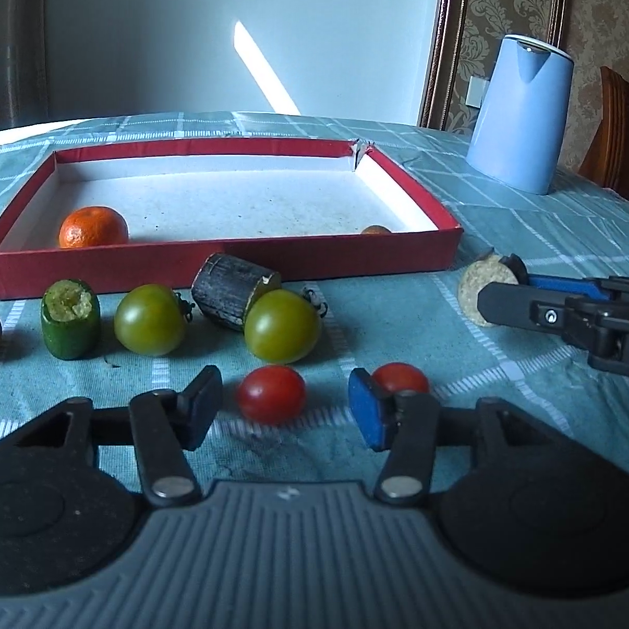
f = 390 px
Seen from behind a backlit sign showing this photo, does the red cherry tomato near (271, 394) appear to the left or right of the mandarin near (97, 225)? left
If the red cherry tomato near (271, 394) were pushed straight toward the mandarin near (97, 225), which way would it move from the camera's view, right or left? left
